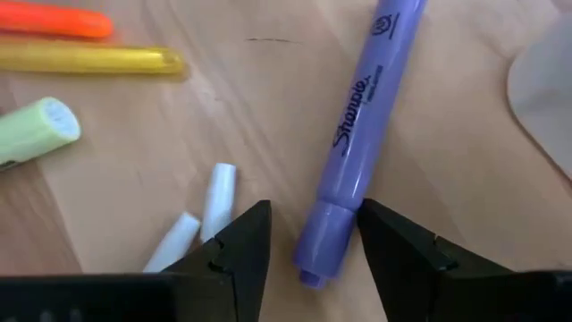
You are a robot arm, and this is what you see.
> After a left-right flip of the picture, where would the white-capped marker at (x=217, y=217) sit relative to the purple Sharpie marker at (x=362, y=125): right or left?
right
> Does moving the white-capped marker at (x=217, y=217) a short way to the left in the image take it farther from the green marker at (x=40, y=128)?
no
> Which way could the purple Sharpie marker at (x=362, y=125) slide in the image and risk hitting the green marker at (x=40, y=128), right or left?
left
